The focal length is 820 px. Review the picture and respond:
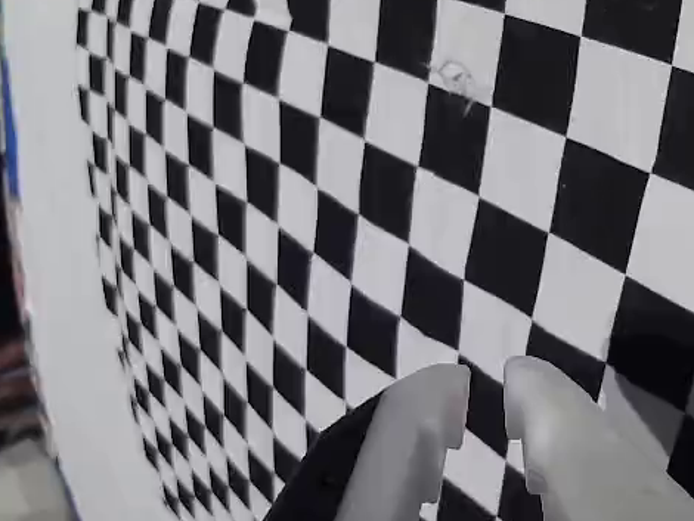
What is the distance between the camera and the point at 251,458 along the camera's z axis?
0.309 m

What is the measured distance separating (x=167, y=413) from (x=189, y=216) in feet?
0.425

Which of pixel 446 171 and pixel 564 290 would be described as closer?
pixel 564 290

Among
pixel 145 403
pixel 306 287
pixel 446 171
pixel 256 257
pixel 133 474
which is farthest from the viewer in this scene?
pixel 133 474

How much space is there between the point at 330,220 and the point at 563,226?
82 mm

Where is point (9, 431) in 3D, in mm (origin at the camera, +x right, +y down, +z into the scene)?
(-678, 337, 1417)

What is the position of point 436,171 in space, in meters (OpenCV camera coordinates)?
(0.020, -0.020, 0.181)

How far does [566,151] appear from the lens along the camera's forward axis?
0.150m

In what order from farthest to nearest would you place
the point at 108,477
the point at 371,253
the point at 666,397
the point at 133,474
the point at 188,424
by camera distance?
the point at 108,477, the point at 133,474, the point at 188,424, the point at 371,253, the point at 666,397

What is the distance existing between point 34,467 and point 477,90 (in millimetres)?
1374

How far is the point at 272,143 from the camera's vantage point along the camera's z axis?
0.238 metres

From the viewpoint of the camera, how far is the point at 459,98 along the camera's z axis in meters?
0.170

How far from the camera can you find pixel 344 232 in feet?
0.711

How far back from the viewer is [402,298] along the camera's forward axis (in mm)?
202

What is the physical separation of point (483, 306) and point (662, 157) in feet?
0.196

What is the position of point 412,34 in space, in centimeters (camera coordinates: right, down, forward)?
(1.4, -5.1, 17.7)

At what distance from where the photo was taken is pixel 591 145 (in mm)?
144

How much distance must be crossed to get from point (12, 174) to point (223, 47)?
407 mm

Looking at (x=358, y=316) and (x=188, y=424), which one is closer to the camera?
(x=358, y=316)

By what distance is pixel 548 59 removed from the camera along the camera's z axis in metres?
0.148

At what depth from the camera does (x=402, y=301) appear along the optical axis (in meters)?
0.202

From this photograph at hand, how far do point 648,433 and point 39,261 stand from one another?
0.511m
